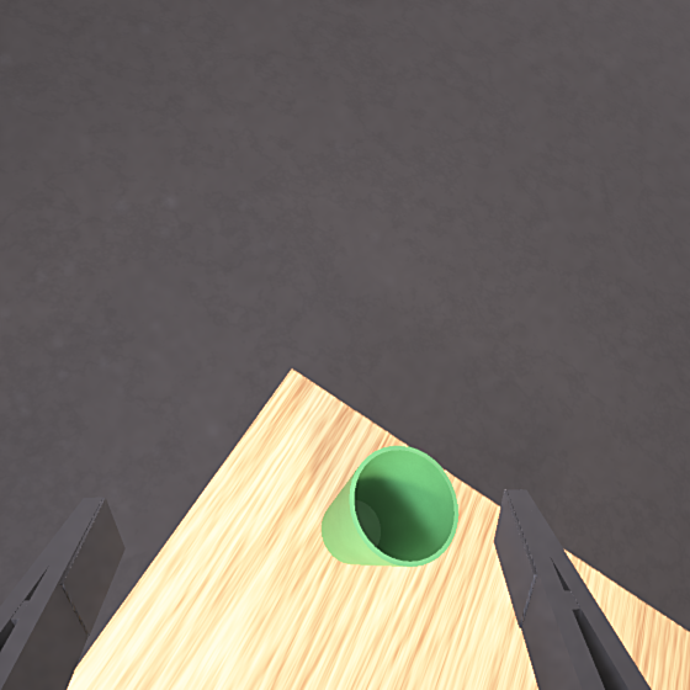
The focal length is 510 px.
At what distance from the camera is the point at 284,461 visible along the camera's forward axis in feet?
1.363

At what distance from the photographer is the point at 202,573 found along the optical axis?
36.1 cm

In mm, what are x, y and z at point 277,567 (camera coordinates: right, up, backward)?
(-49, -164, -377)

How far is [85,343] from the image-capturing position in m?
1.043

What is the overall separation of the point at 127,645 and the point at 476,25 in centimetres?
251.5

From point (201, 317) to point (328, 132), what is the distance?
30.47 inches

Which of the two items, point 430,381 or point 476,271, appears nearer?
point 430,381

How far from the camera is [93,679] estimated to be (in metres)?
0.316

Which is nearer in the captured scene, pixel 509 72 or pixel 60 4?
pixel 60 4

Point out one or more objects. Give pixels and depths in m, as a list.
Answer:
- cup [392,511]: 0.394 m

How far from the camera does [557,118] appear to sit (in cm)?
202.5

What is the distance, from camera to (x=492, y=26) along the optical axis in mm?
2219

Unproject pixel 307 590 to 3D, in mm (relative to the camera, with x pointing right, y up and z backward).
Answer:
(-28, -180, -376)

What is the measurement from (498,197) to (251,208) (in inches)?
32.60

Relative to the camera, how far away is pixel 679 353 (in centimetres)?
159.2

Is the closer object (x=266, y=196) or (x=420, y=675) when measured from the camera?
(x=420, y=675)

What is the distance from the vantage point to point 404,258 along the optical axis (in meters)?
1.424

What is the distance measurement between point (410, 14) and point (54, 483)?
2097 millimetres
